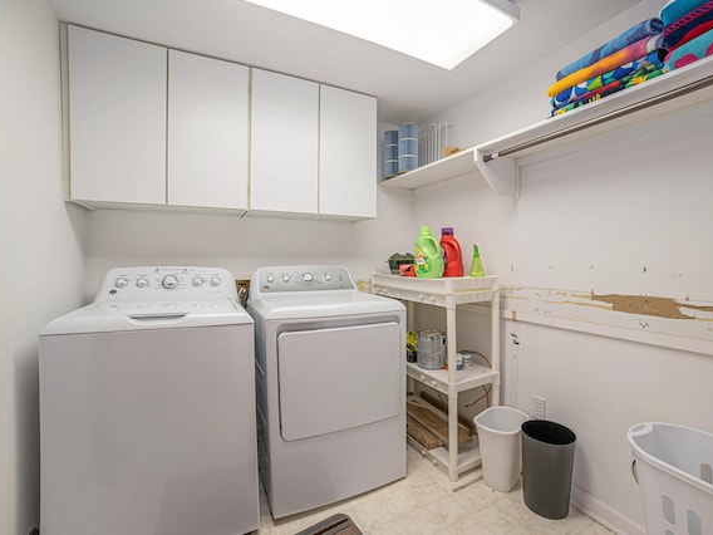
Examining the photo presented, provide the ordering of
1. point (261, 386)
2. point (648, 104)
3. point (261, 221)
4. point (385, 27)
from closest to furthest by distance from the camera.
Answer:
point (648, 104) → point (385, 27) → point (261, 386) → point (261, 221)

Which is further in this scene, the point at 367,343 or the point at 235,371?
the point at 367,343

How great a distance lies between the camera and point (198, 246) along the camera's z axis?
202cm

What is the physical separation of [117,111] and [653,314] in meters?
2.54

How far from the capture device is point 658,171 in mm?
1230

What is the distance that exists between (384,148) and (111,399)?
86.0 inches

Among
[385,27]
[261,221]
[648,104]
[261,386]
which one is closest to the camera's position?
[648,104]

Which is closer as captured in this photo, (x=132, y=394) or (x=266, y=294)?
(x=132, y=394)

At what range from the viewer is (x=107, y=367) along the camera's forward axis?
118cm

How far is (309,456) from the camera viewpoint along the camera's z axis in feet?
4.90

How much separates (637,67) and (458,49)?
2.45 feet

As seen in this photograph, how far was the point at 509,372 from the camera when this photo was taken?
1.85 m

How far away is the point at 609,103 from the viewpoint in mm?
1138

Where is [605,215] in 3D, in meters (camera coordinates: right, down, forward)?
(1.14, -0.24, 1.40)

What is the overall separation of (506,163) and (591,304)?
2.82ft

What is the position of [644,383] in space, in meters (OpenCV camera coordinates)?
(1.20, 0.48, 1.27)

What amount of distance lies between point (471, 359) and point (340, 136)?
1.67 meters

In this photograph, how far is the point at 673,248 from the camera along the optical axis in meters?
1.19

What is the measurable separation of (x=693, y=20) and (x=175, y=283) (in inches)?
89.5

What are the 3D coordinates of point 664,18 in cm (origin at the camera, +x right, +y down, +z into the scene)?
(96, -78, 95)

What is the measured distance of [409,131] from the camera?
89.0 inches

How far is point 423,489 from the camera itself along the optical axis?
165 centimetres

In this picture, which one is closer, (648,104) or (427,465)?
(648,104)
